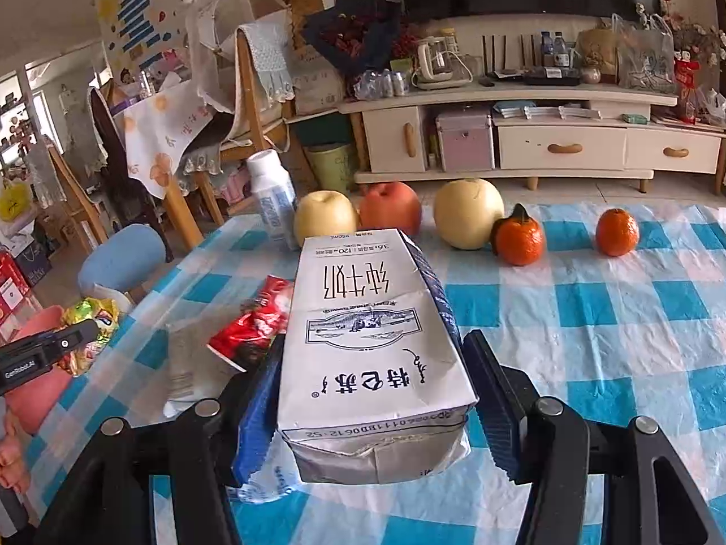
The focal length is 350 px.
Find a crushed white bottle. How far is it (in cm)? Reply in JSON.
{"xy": [272, 187], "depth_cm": 40.1}
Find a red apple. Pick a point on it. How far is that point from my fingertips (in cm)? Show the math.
Where the fingertips would meet: pixel (381, 346), depth ≈ 12.9 cm
Red apple: pixel (388, 205), depth ≈ 38.9 cm
Forward = object depth - fingertip depth = 38.9 - 12.9 = 26.0 cm
Right of the fingertips ≈ 1.0 cm
Down from the fingertips ≈ -8.8 cm
Distance = √(forward² + right² + down²) = √(26.0² + 1.0² + (-8.8)²) = 27.5 cm
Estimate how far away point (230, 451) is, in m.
0.06
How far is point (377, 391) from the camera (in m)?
0.09
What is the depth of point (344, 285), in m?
0.13
